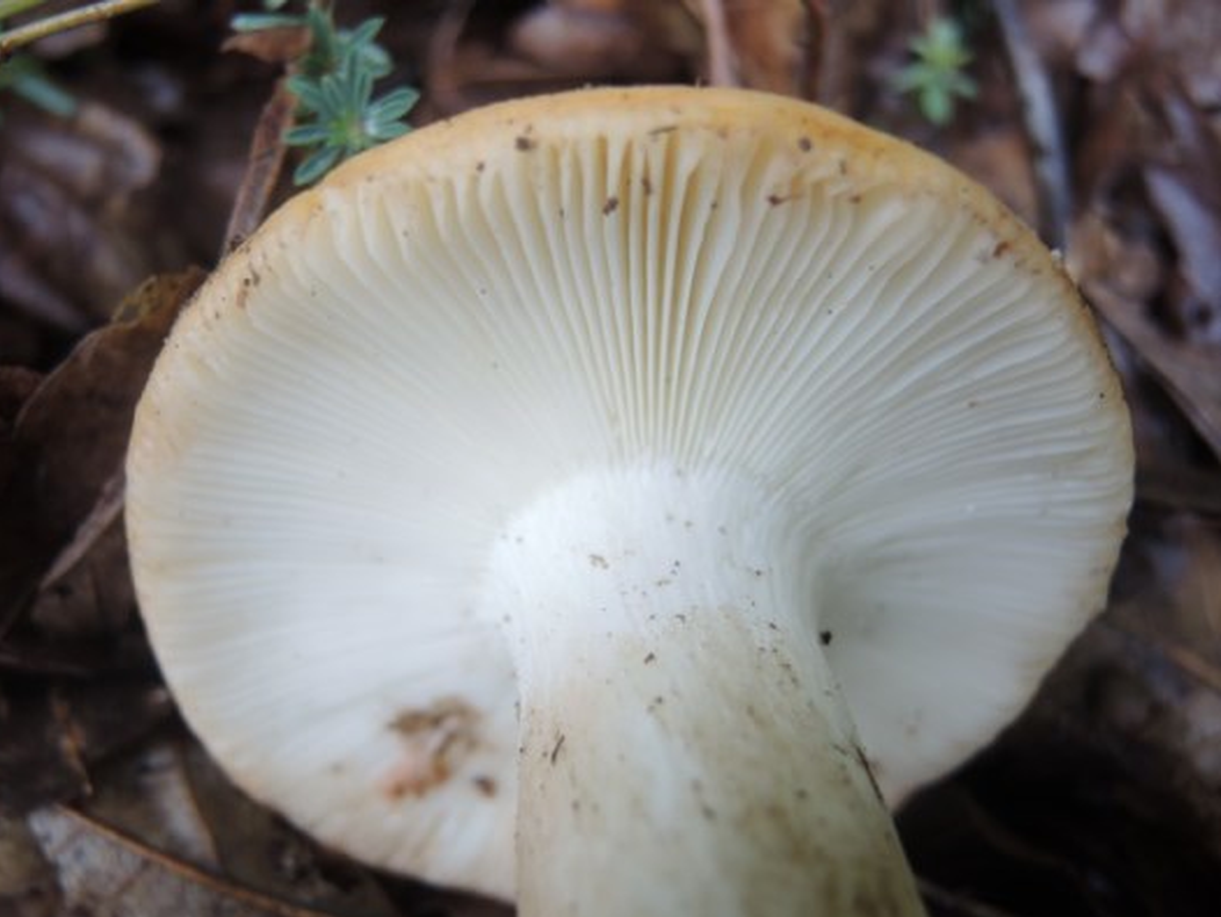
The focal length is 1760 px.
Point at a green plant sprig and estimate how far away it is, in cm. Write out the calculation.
Location: (938, 70)
Edges: (936, 126), (941, 19)
Span in the image = √((941 - 936)² + (126 - 19)²) = 107 px
True span ≈ 1.2 cm
Distance from the camera = focal length × true span / span in the image = 1760 × 1.2 / 107 = 19.7 cm
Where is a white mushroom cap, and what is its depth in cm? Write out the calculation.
Location: (581, 374)
Edges: (128, 528), (1096, 347)
Span in the image = √((1096 - 128)² + (528 - 347)²) = 985 px
True span ≈ 8.0 cm
Distance from the camera = focal length × true span / span in the image = 1760 × 8.0 / 985 = 14.3 cm
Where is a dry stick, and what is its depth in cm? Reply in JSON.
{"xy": [263, 899], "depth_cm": 16.9}
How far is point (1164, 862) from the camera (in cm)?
17.4
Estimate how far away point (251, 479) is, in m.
0.145
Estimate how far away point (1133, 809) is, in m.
0.176
